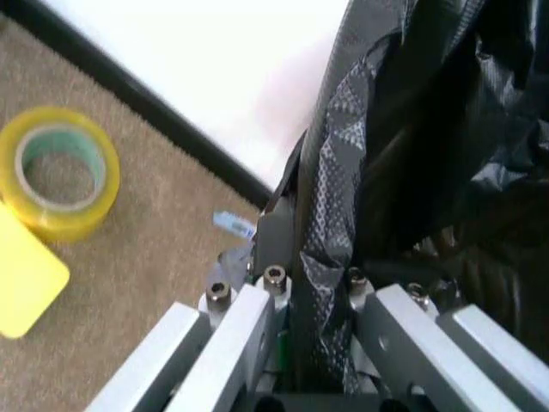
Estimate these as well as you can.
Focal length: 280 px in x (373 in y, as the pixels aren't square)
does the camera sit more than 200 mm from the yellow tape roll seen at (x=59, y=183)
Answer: Yes
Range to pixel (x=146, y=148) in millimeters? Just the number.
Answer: 434
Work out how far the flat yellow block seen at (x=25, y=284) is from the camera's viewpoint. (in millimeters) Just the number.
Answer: 285
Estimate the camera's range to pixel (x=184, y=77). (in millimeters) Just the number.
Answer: 385
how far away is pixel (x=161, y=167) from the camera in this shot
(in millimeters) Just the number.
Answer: 444
